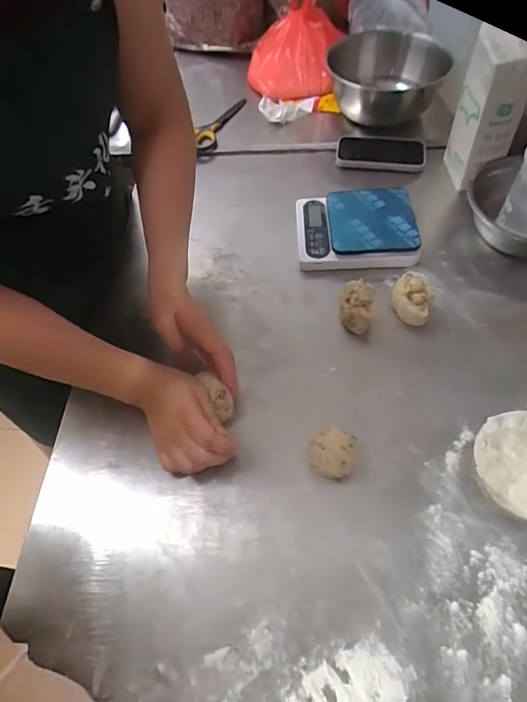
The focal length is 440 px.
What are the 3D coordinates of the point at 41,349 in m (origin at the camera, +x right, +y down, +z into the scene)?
(-0.232, -0.001, 0.461)

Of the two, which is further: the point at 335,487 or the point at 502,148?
the point at 502,148

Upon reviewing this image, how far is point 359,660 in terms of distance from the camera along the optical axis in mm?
391

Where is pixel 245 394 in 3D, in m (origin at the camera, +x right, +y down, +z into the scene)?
(-0.022, 0.055, 0.557)

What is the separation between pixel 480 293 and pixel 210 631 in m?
0.537

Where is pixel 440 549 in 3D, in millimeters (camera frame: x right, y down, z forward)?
(174, 196, 436)

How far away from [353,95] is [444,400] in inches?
22.94

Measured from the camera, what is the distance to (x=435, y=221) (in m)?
0.762

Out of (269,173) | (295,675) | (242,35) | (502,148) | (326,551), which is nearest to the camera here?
(295,675)

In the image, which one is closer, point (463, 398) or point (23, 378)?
point (463, 398)

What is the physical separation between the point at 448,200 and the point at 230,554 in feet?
2.119

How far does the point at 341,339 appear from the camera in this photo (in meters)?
0.582

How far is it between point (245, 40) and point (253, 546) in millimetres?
1054

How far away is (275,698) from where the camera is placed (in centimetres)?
38.1

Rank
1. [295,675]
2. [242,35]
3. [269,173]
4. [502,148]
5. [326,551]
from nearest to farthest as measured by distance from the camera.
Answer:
[295,675]
[326,551]
[502,148]
[269,173]
[242,35]

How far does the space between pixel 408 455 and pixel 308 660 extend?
22.4 centimetres

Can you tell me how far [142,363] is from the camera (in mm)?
498

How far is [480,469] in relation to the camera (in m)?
0.429

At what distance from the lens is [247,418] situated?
0.533 metres

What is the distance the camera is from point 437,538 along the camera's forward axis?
0.442 m

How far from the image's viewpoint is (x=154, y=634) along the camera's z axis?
41.3 cm

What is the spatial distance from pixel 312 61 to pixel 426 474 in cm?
82.5

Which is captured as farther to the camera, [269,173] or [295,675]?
[269,173]
